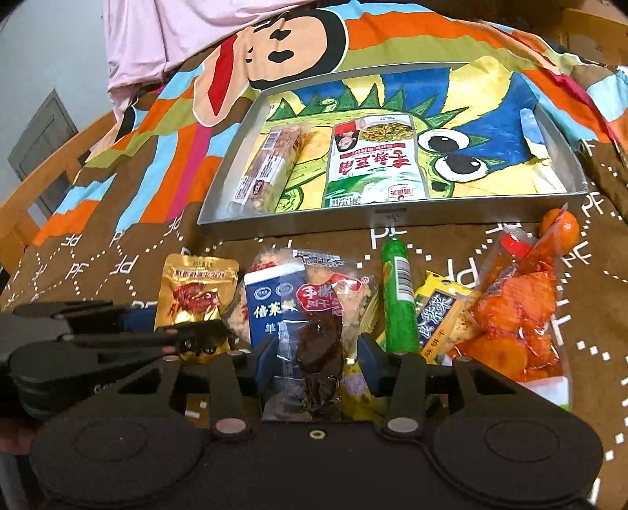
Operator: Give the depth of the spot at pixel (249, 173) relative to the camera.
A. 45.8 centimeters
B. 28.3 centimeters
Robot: B.
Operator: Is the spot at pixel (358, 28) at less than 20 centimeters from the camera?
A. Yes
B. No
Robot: B.
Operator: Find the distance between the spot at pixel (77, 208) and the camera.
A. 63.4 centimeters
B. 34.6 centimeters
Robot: B.
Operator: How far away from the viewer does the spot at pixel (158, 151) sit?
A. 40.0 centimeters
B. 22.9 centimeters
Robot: A.
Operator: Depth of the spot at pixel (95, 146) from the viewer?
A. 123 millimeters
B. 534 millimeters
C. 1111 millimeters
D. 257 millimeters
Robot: B.
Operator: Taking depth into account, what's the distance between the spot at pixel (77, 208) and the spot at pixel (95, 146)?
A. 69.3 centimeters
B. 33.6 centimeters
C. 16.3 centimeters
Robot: B.
